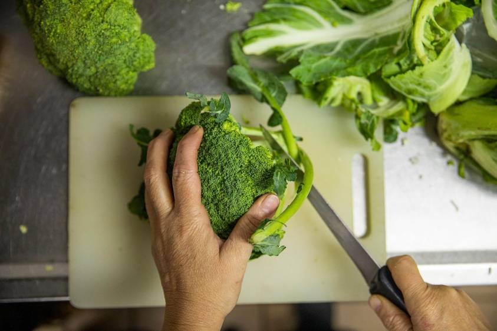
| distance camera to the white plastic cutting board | 76 centimeters |
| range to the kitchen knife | 71 centimeters |
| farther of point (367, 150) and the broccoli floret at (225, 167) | Point (367, 150) |
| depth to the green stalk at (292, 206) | 65 centimeters |
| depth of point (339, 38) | 75 centimeters |
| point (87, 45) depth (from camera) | 69 centimeters |
